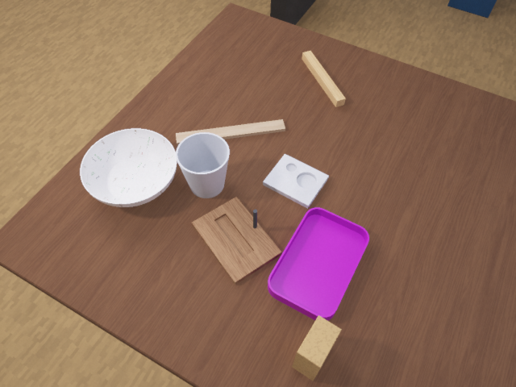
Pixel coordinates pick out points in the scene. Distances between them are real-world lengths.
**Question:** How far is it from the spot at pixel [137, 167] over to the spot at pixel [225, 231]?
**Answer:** 0.221 meters.

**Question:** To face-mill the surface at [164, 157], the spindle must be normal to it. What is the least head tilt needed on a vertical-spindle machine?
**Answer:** 42°.

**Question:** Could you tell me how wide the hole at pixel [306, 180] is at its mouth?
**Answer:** 0.039 meters.

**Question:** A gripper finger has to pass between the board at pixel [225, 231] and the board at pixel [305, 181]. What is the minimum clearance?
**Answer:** 0.059 meters.

